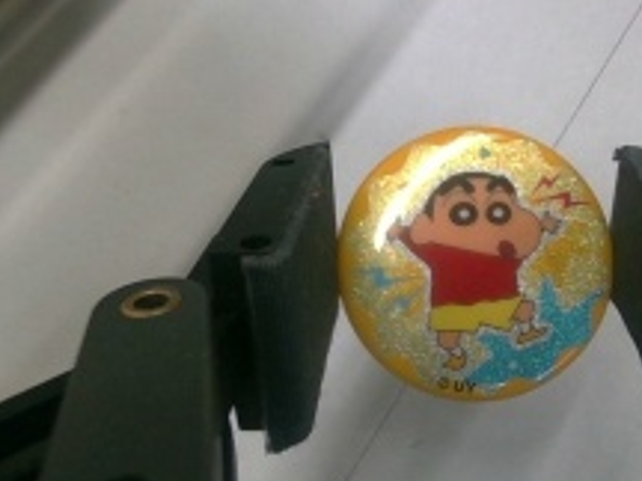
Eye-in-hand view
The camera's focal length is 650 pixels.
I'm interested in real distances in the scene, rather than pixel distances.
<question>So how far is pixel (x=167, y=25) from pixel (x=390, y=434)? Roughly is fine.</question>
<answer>12 centimetres.</answer>
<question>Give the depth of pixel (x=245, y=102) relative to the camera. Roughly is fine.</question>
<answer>17 centimetres.</answer>
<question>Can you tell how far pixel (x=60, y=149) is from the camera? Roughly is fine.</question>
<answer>17 centimetres.</answer>
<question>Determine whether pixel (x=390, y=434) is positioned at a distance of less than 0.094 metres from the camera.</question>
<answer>No.</answer>
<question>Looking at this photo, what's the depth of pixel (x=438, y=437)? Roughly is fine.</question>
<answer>14 centimetres.</answer>
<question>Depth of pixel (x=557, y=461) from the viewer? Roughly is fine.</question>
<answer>13 centimetres.</answer>
